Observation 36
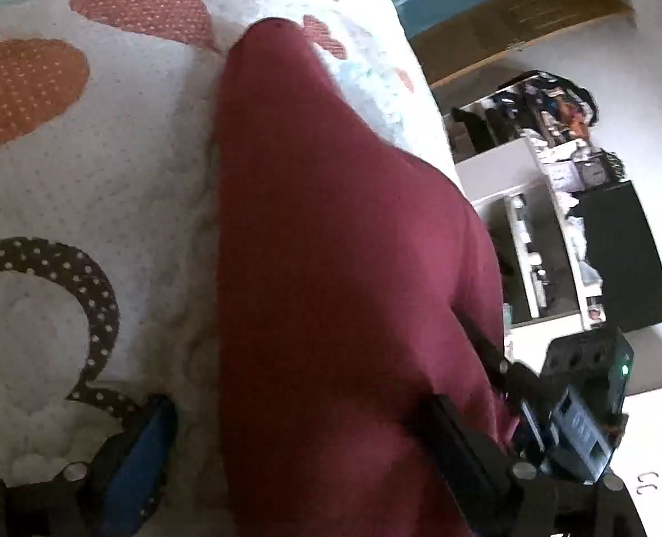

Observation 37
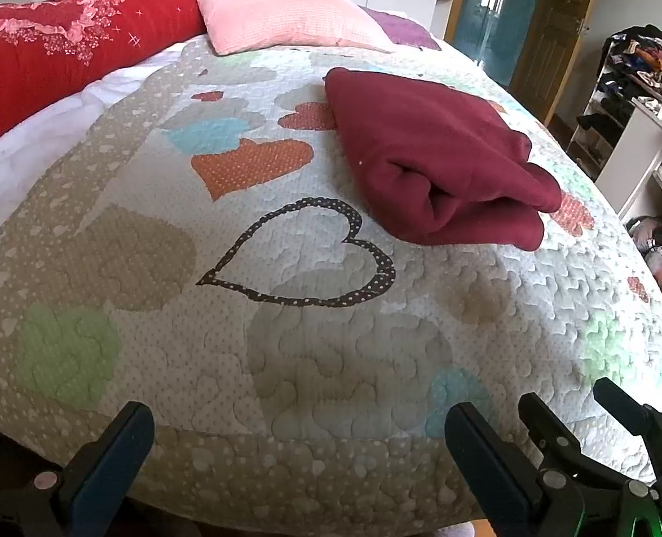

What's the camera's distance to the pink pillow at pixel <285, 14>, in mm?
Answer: 551
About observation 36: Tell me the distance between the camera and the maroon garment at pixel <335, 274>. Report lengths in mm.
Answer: 112
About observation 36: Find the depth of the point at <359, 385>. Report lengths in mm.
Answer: 103
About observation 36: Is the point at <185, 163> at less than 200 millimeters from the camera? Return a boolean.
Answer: true
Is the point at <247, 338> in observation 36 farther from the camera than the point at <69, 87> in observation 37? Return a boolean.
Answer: false
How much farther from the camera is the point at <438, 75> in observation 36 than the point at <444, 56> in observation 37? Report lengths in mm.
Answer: 1446
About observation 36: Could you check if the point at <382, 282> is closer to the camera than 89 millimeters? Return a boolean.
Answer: false
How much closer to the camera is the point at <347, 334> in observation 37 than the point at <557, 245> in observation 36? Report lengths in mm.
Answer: 1357
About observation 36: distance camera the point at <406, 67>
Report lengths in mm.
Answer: 471
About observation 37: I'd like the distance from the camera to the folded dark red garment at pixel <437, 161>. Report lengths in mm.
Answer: 217
